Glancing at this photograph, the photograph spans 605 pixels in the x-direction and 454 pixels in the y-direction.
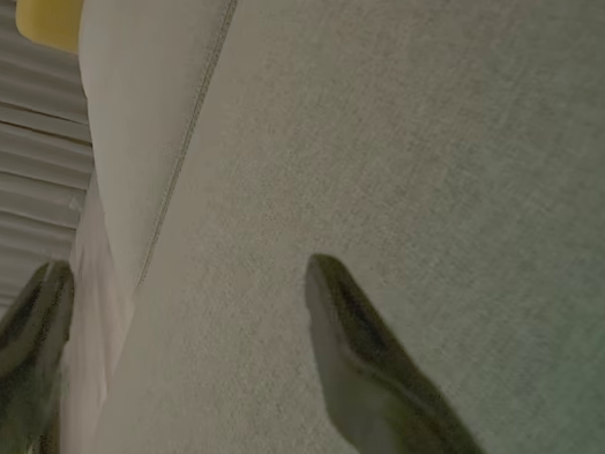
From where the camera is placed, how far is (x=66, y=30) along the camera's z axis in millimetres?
2561

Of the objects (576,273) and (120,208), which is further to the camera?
(120,208)

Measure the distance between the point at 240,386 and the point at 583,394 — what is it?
0.466 feet

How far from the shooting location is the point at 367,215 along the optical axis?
199 mm

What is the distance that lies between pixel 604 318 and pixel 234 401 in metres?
0.154

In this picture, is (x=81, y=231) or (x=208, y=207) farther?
(x=81, y=231)

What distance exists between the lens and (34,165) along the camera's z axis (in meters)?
3.571

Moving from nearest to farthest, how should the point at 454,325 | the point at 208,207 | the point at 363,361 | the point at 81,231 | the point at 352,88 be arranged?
the point at 363,361 < the point at 454,325 < the point at 352,88 < the point at 208,207 < the point at 81,231

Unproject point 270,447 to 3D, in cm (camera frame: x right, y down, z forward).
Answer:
(-1.2, 8.3, 21.6)

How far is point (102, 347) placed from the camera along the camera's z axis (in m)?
2.303

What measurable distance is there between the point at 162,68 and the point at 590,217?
0.587 metres

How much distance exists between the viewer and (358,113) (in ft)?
0.702

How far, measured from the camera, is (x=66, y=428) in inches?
102.10

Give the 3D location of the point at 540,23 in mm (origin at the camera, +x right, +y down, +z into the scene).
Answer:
(59, -51, 159)

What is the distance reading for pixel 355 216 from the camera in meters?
0.203

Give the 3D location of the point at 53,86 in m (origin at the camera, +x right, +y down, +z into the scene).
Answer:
(-1.575, -0.908, 3.428)

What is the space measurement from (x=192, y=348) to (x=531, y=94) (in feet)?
0.679

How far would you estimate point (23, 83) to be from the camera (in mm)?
3357

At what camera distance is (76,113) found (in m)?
3.514

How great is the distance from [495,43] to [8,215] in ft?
13.228

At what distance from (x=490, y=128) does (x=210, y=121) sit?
9.30 inches

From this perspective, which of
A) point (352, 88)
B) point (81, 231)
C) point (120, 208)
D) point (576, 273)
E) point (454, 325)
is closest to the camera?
point (576, 273)

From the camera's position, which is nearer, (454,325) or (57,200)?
(454,325)
